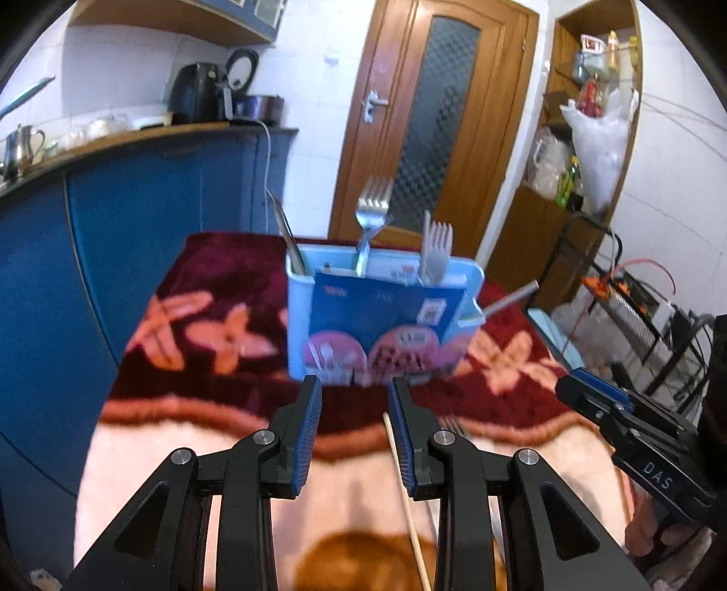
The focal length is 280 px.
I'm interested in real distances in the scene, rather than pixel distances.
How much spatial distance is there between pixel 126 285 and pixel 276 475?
0.717 meters

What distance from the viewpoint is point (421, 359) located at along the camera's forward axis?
0.253 metres

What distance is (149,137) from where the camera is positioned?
16.13 inches

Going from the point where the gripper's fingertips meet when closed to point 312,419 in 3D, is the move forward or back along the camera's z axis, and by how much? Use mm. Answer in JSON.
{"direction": "back", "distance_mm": 33}

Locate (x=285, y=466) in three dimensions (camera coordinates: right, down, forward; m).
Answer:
(-0.021, 0.045, 0.070)

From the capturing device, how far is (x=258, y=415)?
214mm

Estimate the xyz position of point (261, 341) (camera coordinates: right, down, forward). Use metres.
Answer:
(-0.103, 0.033, 0.289)

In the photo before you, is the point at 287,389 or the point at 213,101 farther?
the point at 213,101

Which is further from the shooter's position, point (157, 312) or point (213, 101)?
point (213, 101)

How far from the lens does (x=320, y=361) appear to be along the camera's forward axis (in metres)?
0.239

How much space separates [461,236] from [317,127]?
0.990m

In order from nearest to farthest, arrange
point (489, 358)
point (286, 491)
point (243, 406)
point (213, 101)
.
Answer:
1. point (286, 491)
2. point (243, 406)
3. point (489, 358)
4. point (213, 101)

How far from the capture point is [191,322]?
0.916ft

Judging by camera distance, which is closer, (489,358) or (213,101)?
(489,358)

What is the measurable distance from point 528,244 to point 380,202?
105.4 centimetres

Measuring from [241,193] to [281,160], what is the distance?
0.432 metres

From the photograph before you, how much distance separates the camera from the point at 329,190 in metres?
1.444

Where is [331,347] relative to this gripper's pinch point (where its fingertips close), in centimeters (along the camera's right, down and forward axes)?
(-2.1, -0.5, 9.8)

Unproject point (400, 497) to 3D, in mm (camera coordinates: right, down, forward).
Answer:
(33, 142, 179)

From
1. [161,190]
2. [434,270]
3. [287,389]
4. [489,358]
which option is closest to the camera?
[287,389]

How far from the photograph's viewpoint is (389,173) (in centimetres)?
133.2

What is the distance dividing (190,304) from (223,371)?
10.7cm

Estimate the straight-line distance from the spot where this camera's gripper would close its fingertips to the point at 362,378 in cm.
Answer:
13.1

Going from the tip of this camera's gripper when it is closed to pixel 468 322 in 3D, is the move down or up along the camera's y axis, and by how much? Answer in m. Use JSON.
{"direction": "up", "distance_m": 0.024}

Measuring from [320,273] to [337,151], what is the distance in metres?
1.388

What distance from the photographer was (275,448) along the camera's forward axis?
0.075m

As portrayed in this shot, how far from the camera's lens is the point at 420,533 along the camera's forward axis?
0.155 m
